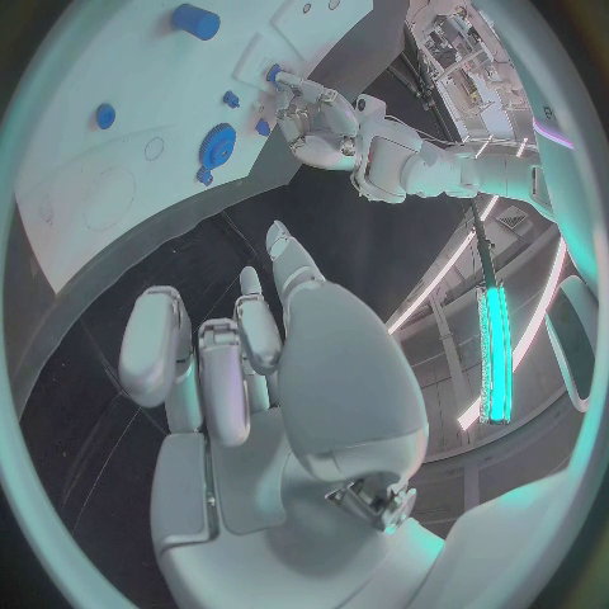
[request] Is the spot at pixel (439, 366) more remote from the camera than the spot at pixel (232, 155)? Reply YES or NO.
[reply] YES
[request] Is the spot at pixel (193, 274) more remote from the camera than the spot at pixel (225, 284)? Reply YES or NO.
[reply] NO
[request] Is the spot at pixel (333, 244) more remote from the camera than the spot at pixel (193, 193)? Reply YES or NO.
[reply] YES
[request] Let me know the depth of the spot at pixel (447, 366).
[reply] around 83.8in
